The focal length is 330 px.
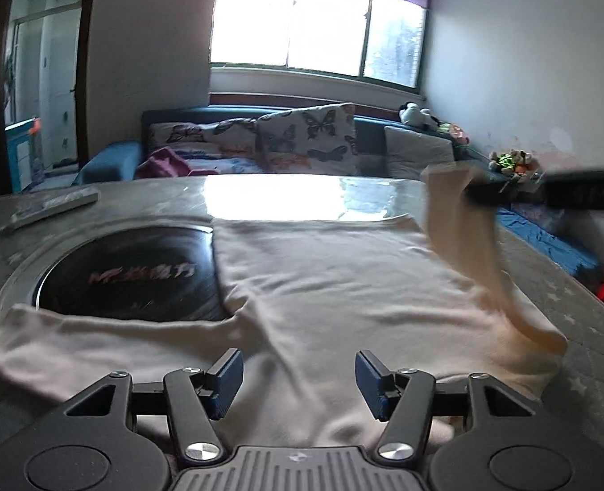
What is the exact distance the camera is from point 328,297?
0.948 ft

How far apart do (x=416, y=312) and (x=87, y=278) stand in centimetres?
32.3

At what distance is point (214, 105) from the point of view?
1938mm

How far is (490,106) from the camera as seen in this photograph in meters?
2.214

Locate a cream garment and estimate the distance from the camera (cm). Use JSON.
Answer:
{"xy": [342, 293], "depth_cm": 29.7}

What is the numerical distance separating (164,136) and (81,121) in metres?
0.620

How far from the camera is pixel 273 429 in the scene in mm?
161

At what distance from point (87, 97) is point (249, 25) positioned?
4.821 feet

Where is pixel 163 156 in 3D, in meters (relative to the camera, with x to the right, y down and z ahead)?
(-0.672, -0.447, 1.485)

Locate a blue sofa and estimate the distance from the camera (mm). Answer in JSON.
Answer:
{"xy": [369, 143], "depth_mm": 2157}

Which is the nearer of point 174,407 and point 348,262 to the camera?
point 174,407

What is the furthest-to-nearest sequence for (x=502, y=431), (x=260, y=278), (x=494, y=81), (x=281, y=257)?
(x=494, y=81)
(x=281, y=257)
(x=260, y=278)
(x=502, y=431)

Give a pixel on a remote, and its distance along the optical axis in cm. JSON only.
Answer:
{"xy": [52, 210], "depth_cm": 40.3}

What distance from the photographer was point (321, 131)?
1.927 metres

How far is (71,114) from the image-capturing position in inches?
117.64

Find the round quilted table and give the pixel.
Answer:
(601, 355)

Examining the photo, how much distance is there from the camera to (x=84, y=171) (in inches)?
42.53

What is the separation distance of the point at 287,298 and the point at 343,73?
117.51 inches

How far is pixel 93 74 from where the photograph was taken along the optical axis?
149.3cm

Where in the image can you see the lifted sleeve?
(472, 248)

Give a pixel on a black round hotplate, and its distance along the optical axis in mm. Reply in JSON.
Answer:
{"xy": [127, 274], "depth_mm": 301}

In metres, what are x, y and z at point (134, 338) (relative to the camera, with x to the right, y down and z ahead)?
(-0.126, 0.068, 0.220)

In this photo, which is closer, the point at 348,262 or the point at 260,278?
the point at 260,278
